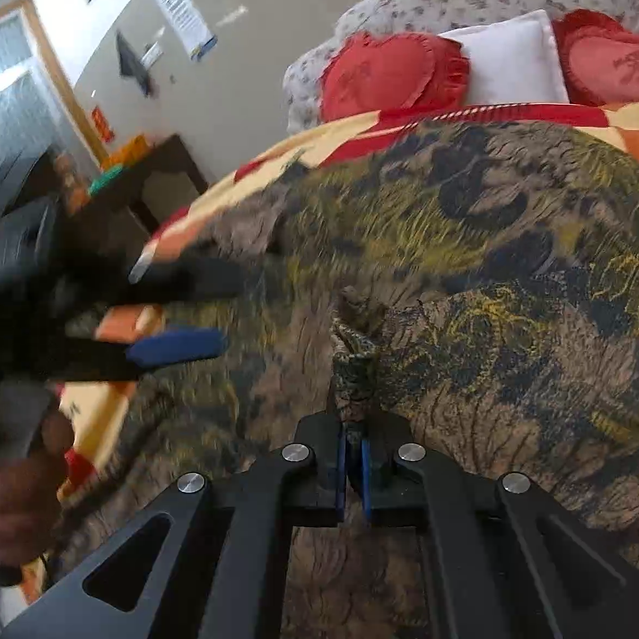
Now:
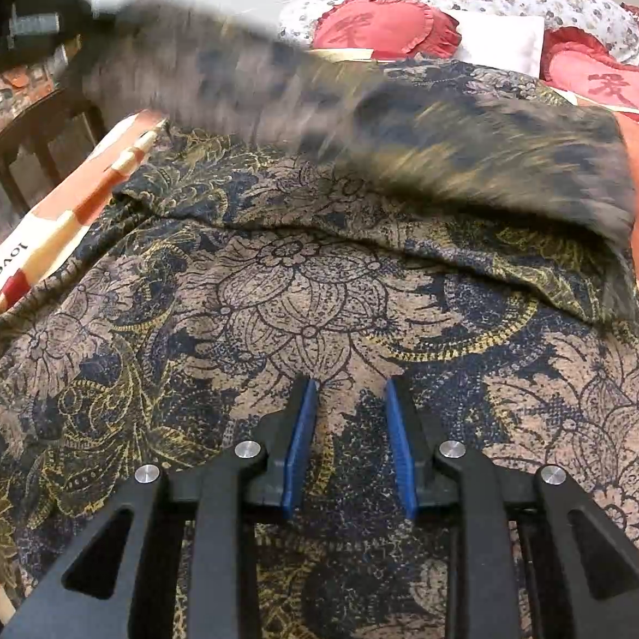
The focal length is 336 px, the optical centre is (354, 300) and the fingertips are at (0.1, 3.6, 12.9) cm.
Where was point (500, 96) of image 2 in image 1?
[530, 188]
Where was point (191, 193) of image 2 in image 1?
[206, 384]
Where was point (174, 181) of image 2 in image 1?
[190, 364]
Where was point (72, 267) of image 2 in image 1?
[116, 462]
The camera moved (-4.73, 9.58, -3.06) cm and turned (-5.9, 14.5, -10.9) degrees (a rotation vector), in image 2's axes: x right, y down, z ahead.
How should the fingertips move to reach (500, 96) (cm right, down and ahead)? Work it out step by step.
Match in image 1: (530, 188)
Lens distortion: too large to triangulate
Depth by eye ≈ 21.4 cm
Right of the camera ≈ 11.7 cm
Down from the camera ≈ -16.3 cm
From the fingertips = (right, down, depth) - fingertips = (11.7, -16.3, 21.4) - (0.1, 3.6, 12.9) = (11.6, -19.9, 8.5) cm
Is that point where the fingertips would close? no
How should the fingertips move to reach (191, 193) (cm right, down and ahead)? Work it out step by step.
Match in image 1: (206, 384)
Lens distortion: too large to triangulate
Depth by eye ≈ 22.8 cm
Right of the camera ≈ -12.5 cm
Down from the camera ≈ -8.2 cm
From the fingertips = (right, down, depth) - fingertips = (-12.5, -8.2, 22.8) - (0.1, 3.6, 12.9) = (-12.6, -11.8, 9.9) cm
Is that point where the fingertips would close? no
